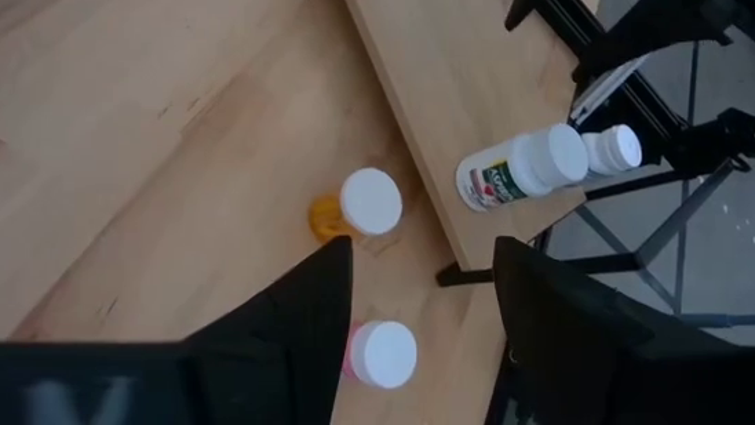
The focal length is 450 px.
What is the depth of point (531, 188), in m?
0.326
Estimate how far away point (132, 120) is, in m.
0.293
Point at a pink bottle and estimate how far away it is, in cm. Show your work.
Position in the image: (383, 352)
Endpoints: (380, 320), (380, 388)
Apparent size = 388 − 320 = 68 px
Actual size ≈ 3.8 cm
Depth = focal length × actual size ÷ apparent size = 450 × 3.8 ÷ 68 = 25.1 cm
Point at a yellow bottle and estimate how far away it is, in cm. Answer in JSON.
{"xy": [371, 199], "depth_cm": 30.1}
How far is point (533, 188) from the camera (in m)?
0.326
